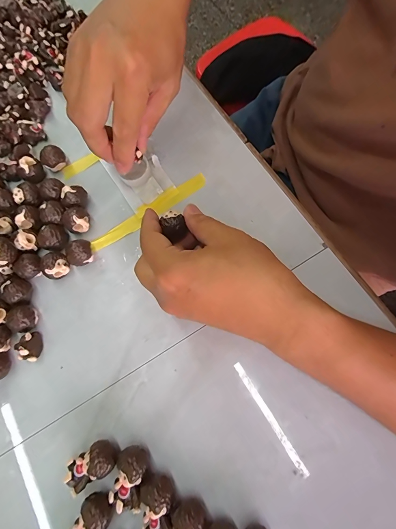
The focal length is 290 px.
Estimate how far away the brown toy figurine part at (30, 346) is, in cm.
26.1
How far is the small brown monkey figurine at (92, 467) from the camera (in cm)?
23.0
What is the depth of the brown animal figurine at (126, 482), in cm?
22.4
